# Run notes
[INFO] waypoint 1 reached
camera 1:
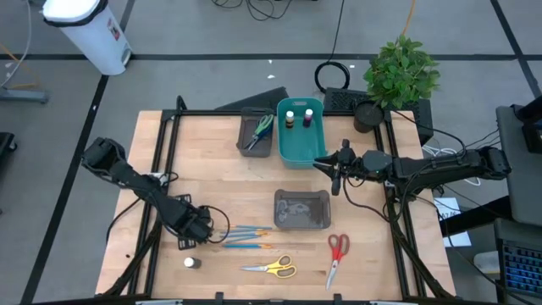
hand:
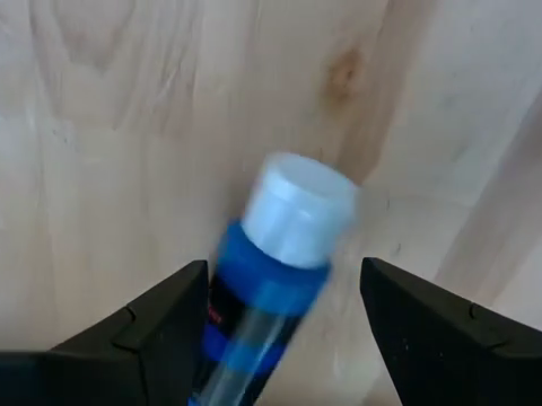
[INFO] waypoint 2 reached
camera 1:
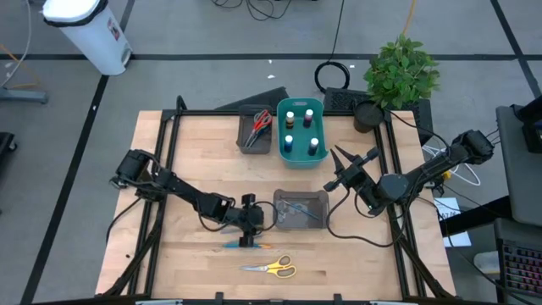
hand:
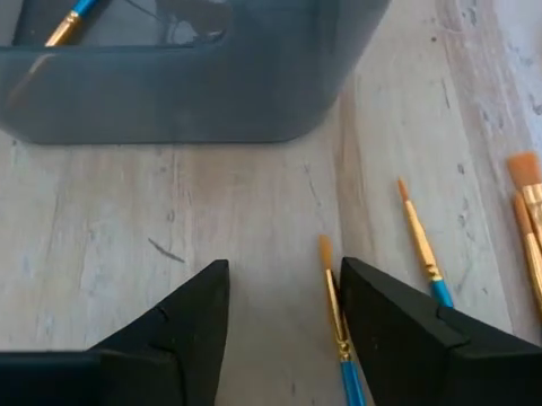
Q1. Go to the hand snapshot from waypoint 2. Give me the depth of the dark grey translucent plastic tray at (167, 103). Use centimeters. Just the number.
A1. 9.3

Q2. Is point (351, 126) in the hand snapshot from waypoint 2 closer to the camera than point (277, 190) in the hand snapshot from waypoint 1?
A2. no

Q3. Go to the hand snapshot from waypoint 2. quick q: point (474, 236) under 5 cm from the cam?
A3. no

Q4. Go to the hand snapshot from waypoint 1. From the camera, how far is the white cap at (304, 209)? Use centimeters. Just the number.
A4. 9.8

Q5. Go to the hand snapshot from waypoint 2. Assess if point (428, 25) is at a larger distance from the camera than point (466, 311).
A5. yes

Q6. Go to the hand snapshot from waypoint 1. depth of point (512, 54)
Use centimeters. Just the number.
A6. 10.8

